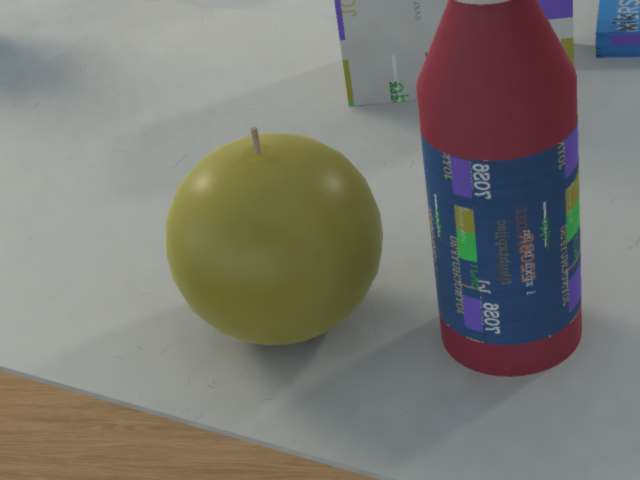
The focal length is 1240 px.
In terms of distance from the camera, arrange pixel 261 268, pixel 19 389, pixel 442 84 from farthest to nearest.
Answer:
pixel 19 389, pixel 261 268, pixel 442 84

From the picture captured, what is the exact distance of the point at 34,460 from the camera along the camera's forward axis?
5.659ft

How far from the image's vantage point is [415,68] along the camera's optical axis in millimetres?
625

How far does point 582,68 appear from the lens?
0.64m

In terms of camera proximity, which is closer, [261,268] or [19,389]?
[261,268]

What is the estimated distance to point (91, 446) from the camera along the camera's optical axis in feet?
5.68

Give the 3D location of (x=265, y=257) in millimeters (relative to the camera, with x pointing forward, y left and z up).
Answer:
(438, 19, -6)

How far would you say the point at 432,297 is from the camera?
0.50m

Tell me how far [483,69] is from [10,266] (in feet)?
0.86

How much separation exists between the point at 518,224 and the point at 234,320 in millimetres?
111

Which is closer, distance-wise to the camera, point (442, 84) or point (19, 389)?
point (442, 84)

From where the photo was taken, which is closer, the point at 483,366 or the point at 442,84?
the point at 442,84

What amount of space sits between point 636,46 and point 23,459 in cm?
129.7

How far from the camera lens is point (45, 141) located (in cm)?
65.4

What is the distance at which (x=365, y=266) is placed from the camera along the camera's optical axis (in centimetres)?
45.9

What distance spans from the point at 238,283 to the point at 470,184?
9.2cm

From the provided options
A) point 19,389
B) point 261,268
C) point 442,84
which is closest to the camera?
point 442,84

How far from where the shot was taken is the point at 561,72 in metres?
0.40

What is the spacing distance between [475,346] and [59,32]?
42.7 cm

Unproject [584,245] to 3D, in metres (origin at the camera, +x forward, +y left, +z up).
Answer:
(0.514, -0.109, -0.002)

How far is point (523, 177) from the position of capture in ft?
1.33

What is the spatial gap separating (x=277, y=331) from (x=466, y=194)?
0.09 metres

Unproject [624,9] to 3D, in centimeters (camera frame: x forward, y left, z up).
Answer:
(65.8, -16.1, 12.2)
